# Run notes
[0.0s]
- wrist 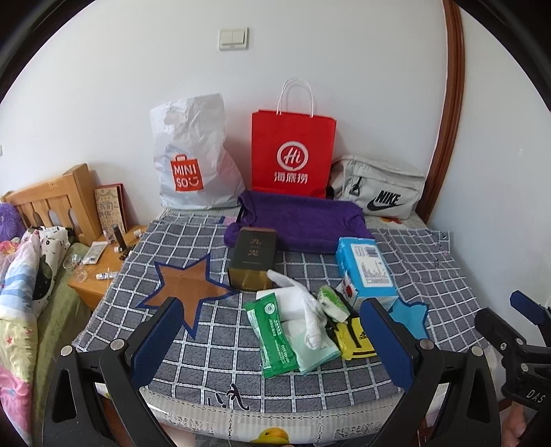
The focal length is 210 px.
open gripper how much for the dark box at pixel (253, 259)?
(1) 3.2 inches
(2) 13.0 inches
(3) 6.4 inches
(1)
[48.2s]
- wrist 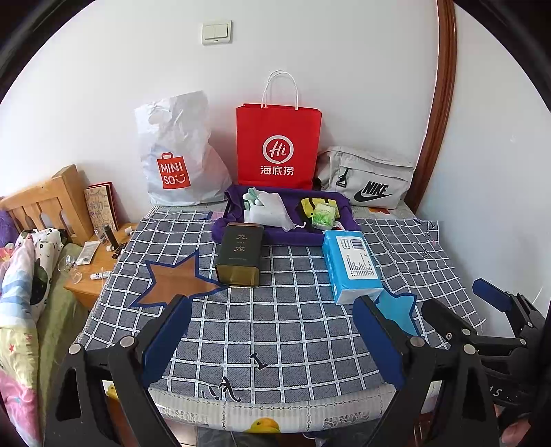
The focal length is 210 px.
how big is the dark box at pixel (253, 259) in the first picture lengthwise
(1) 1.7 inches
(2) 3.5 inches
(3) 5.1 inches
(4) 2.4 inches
(3)
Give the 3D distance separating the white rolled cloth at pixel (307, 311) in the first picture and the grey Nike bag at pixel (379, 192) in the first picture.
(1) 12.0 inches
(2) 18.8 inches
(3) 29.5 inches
(2)
